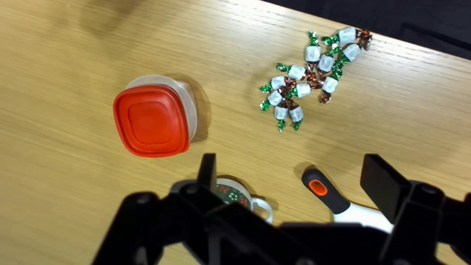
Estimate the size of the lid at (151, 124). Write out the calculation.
True span ≈ 11.5 cm
Edges: (143, 85), (158, 157)
Span in pixels = √((158 − 143)² + (157 − 85)²) = 74 px
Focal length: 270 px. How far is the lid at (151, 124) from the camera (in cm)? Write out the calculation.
Depth = focal length × true span ÷ span in pixels = 270 × 11.5 ÷ 74 = 42.0 cm
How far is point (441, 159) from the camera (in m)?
0.44
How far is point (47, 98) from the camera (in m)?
0.53
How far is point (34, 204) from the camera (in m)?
0.65
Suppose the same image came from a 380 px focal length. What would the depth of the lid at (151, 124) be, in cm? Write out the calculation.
Depth = focal length × true span ÷ span in pixels = 380 × 11.5 ÷ 74 = 59.1 cm
